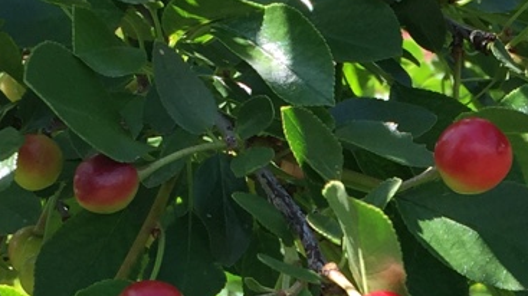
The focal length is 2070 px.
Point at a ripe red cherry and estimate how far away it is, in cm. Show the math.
Position in the image: (472, 155)
Opposite edges: (440, 174), (507, 135)
Size in the image = √((507 − 440)² + (174 − 135)²) = 78 px
Physical size ≈ 1.9 cm
Depth = focal length × physical size / size in the image = 2070 × 1.9 / 78 = 50.4 cm
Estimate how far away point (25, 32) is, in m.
0.589
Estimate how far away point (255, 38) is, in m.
0.544
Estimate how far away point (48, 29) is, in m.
0.592
